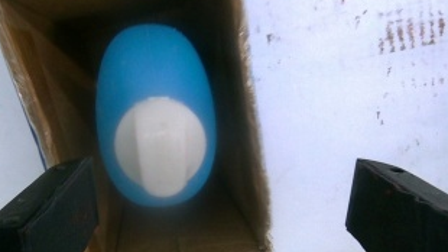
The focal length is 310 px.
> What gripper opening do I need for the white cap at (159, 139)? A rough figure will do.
3 cm
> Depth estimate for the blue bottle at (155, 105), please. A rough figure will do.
11 cm
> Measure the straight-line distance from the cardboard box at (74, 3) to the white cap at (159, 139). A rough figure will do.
11 cm
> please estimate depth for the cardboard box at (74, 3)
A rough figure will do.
17 cm
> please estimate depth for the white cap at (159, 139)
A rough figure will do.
11 cm
